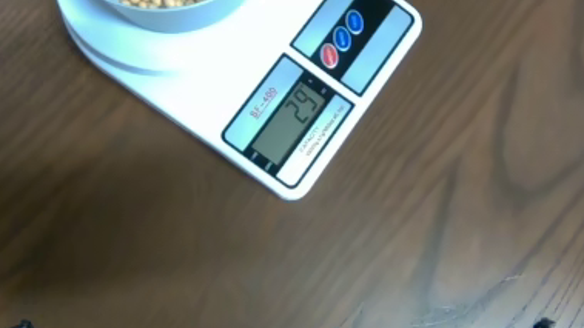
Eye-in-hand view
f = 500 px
How far is the grey LCD display from me, looking through this camera? Reply in plain English. The grey LCD display sits 30.7 cm from the camera.
Camera-to-scale at (276, 14) range? Reply in plain English. The image puts the scale at (276, 14) at a depth of 31.8 cm.
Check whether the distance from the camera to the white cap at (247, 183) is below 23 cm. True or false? I can't spot any white cap.
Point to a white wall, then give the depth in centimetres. I can't see the white wall here.
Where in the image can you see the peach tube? I don't see a peach tube.
